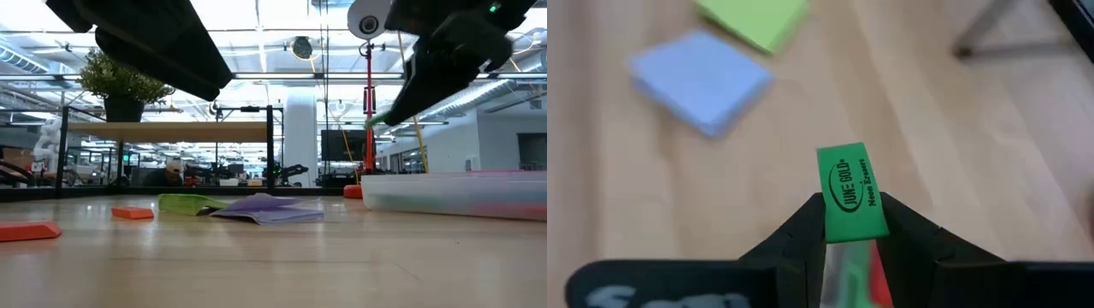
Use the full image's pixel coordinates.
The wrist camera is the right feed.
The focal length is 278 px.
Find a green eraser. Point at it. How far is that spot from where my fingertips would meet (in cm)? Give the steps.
Where the fingertips would meet: pixel (849, 202), depth: about 10.9 cm
Green eraser: pixel (852, 192), depth: about 9.9 cm
Ahead = object depth - fingertip depth = 9.9 - 10.9 = -1.0 cm
Right of the fingertips: about 0.0 cm
Down from the fingertips: about -0.5 cm
Distance = sqrt(ahead^2 + right^2 + down^2) = sqrt((-1.0)^2 + 0.0^2 + (-0.5)^2) = 1.1 cm
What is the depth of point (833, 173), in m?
0.106
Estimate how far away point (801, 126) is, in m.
0.231
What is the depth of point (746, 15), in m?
0.245
